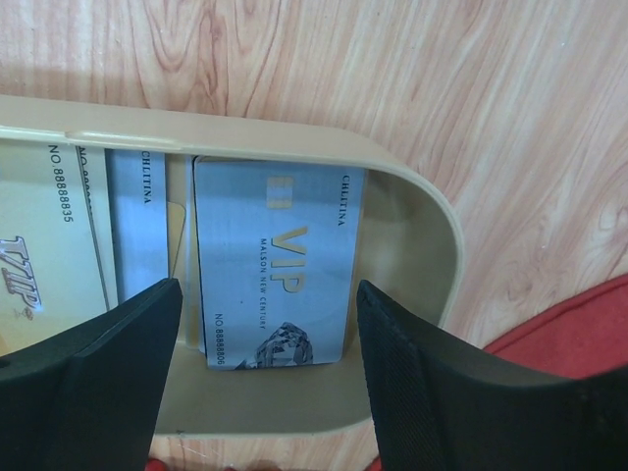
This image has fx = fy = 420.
Prompt: How far would my fingertips travel in a straight line to get to the white credit card seen at x=277, y=206? Round it. Spell it out.
Response: Three centimetres.

